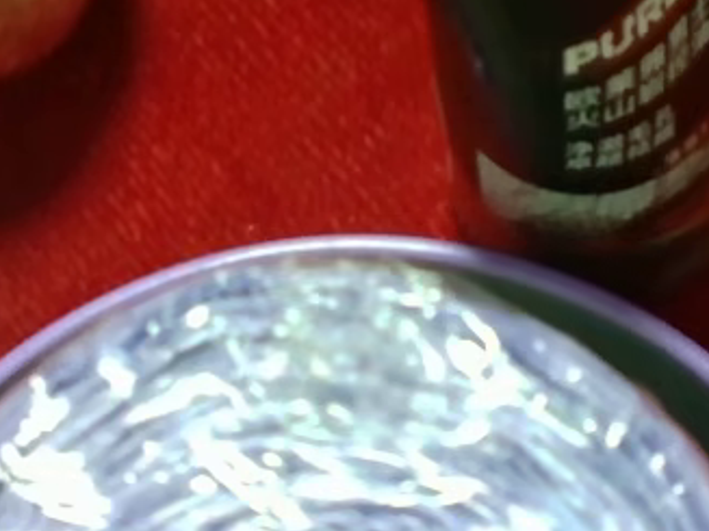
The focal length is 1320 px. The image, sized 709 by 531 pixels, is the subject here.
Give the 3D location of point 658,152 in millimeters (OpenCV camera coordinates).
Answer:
(38, -14, 165)

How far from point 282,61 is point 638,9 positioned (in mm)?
106

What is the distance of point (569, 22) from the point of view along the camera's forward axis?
135 mm

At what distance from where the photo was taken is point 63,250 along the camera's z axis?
0.227 metres

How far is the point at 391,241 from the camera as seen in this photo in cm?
18.6

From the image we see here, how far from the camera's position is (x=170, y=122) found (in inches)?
9.21

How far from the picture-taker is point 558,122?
0.153 meters

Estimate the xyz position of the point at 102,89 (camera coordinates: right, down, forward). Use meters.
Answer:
(-0.044, -0.031, 0.237)

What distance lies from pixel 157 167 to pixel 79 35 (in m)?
0.030

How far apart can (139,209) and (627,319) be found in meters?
0.092

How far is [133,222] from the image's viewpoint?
0.747 feet

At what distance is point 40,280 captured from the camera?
22.5 centimetres

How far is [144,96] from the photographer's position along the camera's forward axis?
0.775ft

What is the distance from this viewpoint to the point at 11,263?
8.92 inches

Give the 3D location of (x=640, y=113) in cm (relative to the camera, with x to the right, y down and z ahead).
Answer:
(3.4, -1.8, 15.6)

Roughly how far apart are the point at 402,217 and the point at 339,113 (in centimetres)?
2.3

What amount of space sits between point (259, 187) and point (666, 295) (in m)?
0.071
